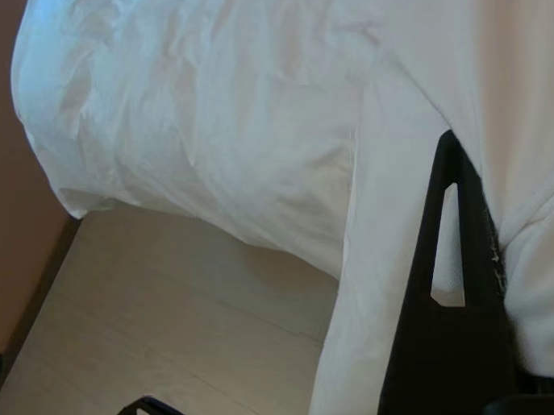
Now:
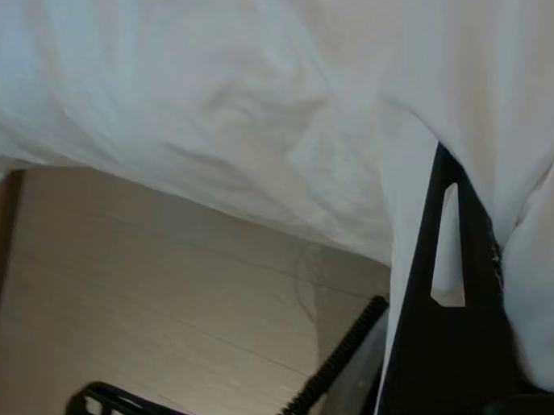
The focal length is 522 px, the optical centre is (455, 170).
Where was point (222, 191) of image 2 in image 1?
[303, 236]
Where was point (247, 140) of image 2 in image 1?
[339, 195]
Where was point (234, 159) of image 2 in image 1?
[324, 209]
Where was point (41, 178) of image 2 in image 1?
[97, 225]
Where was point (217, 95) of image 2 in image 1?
[325, 158]
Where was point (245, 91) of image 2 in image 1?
[349, 157]
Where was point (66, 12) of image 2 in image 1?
[212, 86]
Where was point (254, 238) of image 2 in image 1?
[284, 302]
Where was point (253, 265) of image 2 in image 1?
[278, 329]
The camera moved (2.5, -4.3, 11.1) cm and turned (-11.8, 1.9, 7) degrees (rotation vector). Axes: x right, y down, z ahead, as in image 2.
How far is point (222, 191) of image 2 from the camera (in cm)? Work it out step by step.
Same point in image 1: (303, 236)
Lens distortion: small
With the camera's turn undone = (303, 236) rotated by (11.8, -1.9, -7) degrees = (288, 148)
Disparity in x = 288 − 222 = 66 px
Pixels from centre = 288 − 455 = -167 px
Depth = (focal length × move right − pixels from centre × move ahead) / disparity = (522 × 2.5 − (-167) × 11.1) / 66 = (1305 − (-1853.7)) / 66 = 3158.7 / 66 = 47.9 cm
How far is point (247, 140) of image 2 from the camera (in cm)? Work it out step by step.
Same point in image 1: (339, 195)
Lens distortion: small
With the camera's turn undone = (339, 195) rotated by (11.8, -1.9, -7) degrees = (317, 102)
Disparity in x = 317 − 247 = 70 px
Pixels from centre = 317 − 455 = -138 px
Depth = (focal length × move right − pixels from centre × move ahead) / disparity = (522 × 2.5 − (-138) × 11.1) / 70 = (1305 − (-1531.8)) / 70 = 2836.8 / 70 = 40.5 cm
